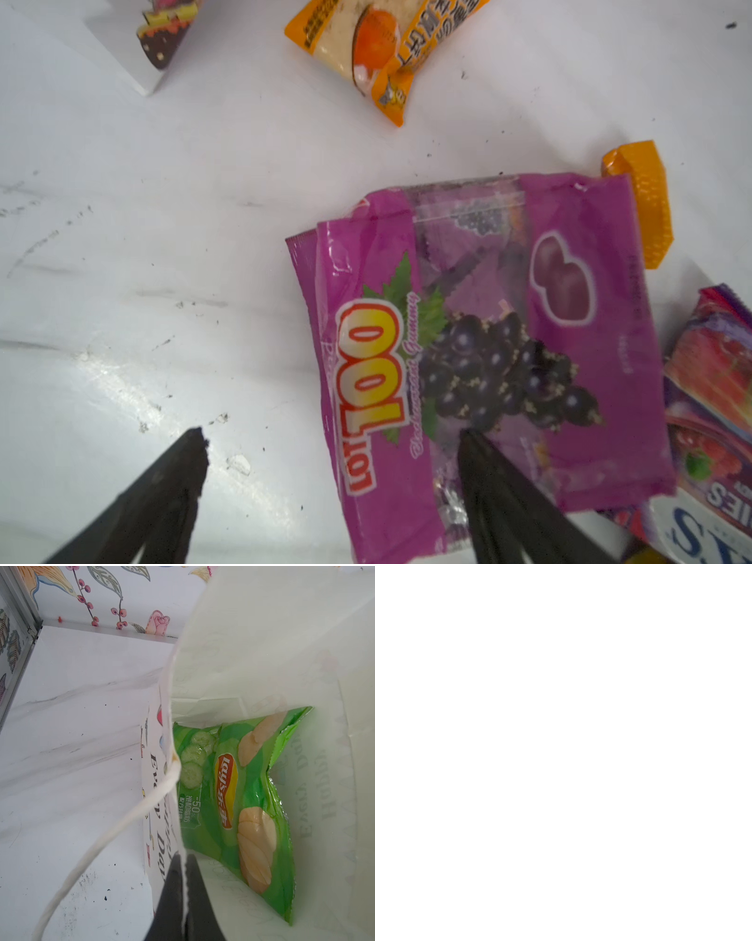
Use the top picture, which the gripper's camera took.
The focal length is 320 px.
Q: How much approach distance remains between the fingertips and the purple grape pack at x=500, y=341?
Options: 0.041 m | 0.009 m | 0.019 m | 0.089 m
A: 0.041 m
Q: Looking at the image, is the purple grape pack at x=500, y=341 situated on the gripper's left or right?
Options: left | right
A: right
